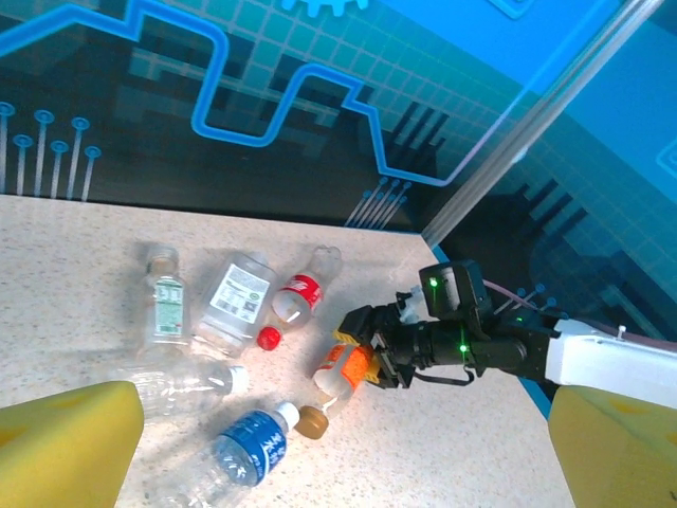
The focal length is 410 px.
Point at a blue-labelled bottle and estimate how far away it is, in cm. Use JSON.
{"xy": [217, 476], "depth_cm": 39.3}
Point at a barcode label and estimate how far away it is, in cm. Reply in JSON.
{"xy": [238, 296], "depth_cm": 54.2}
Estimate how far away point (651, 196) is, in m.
0.722
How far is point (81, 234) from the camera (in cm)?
54.6
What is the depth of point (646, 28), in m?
0.730
